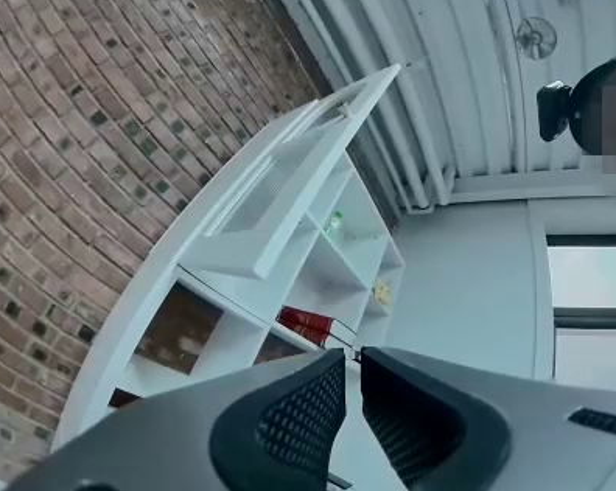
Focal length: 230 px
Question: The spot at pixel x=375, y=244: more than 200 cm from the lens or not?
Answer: no

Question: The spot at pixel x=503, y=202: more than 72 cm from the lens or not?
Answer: yes

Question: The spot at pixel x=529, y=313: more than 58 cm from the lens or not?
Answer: yes

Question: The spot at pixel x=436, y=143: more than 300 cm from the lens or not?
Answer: no

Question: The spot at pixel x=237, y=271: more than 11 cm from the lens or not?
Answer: yes

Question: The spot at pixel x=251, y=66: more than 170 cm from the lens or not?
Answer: no

